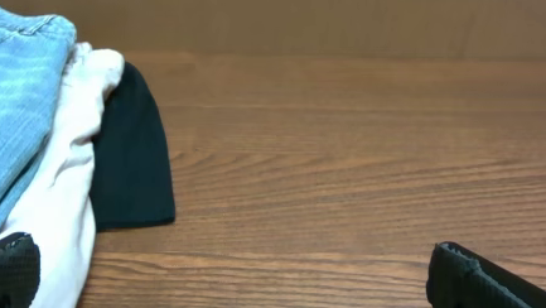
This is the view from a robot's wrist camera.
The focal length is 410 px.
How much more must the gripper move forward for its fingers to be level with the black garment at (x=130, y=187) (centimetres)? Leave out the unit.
20.6
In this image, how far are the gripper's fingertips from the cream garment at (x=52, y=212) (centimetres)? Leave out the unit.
21.8
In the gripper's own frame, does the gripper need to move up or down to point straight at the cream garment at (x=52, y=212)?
down
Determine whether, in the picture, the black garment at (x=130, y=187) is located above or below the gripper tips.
above
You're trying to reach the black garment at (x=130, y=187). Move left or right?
left
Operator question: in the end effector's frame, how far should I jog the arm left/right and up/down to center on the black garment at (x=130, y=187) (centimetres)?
left by 8.8, down by 13.2
